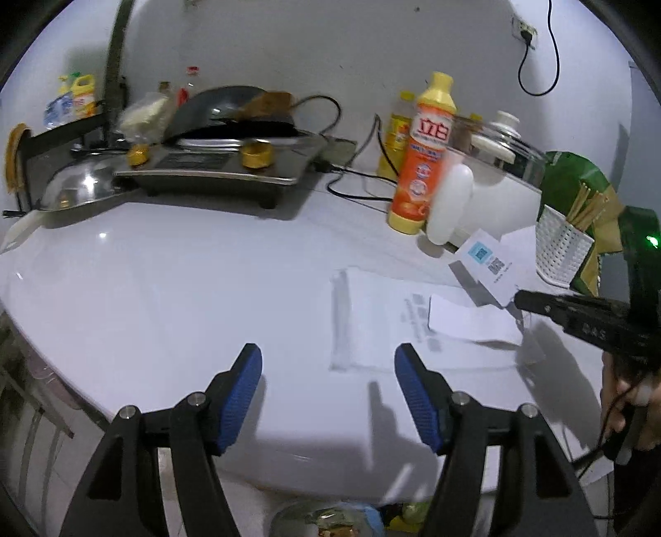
point [505, 314] depth estimate:
8.2 inches
the small white card seen at [467, 320] depth:
8.7 inches
pixel of the counter:
[165, 281]
can see the printed sheet:
yes
range point [464, 419] to the orange detergent bottle seen at [422, 157]:
11.9 inches
viewer distance to point [108, 287]:
7.1 inches
